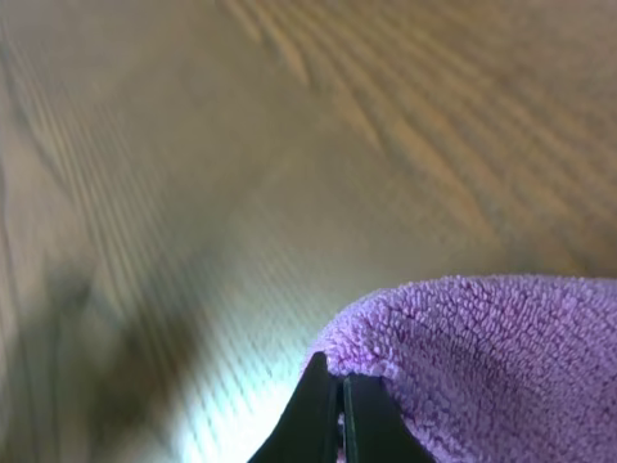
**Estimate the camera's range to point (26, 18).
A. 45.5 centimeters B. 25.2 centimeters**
A

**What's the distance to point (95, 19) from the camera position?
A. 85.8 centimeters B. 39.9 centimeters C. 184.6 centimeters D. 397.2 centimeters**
B

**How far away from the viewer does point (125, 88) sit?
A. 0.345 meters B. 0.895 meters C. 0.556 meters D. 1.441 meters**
A

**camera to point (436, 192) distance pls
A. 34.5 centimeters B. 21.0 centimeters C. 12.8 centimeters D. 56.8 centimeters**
B

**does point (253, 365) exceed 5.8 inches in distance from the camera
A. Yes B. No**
A

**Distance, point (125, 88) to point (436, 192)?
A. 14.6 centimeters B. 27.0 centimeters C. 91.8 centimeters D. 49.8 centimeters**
B

